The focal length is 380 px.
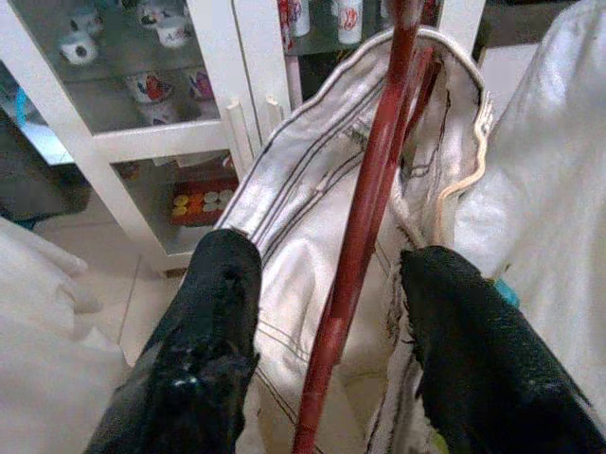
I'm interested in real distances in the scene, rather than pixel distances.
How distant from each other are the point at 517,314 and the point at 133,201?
864 mm

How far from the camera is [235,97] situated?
636mm

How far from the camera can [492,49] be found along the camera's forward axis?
0.643m

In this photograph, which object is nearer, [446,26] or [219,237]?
[219,237]

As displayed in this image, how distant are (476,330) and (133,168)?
0.900 m

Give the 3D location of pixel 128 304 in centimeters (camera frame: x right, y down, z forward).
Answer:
(-46.6, 22.0, 102.6)

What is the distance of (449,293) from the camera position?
0.258 ft

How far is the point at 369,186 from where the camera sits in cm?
10.4

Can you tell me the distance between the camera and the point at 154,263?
39.54 inches

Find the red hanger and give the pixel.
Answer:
[365,217]

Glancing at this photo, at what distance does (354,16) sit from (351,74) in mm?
531

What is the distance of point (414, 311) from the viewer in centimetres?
9.7

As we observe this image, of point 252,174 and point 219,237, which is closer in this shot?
point 219,237

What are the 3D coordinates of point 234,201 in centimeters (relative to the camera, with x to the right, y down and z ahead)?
(-3.4, -1.0, 19.1)

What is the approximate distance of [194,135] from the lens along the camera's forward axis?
70.9 cm

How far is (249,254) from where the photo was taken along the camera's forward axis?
0.091 meters

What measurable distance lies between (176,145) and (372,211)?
2.253 feet

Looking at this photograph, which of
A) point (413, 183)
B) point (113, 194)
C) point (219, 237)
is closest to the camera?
point (219, 237)
